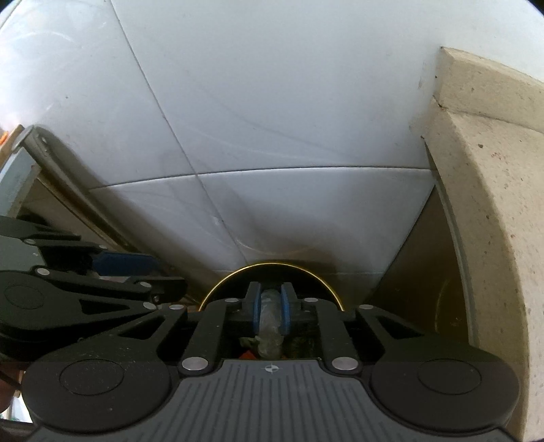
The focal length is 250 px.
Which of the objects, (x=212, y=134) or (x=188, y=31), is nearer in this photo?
(x=188, y=31)

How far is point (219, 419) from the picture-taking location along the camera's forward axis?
0.04 m

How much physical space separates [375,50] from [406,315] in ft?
0.93

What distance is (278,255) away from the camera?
371 mm

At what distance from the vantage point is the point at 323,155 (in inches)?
7.88

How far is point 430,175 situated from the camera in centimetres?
19.7

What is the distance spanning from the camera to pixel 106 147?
0.20 m

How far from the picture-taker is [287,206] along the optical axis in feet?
0.88

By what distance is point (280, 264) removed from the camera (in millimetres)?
381

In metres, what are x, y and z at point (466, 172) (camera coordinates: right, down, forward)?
(0.110, -0.033, 0.108)

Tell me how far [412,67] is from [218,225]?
26.9cm

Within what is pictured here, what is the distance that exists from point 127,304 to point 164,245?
0.31m

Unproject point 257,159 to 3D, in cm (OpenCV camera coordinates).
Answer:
(-1.1, -6.2, 21.2)

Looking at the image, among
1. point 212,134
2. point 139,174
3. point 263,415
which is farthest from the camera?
point 139,174

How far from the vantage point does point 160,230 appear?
34.1cm

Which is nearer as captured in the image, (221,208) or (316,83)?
(316,83)

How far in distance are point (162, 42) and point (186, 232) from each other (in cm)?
25.6
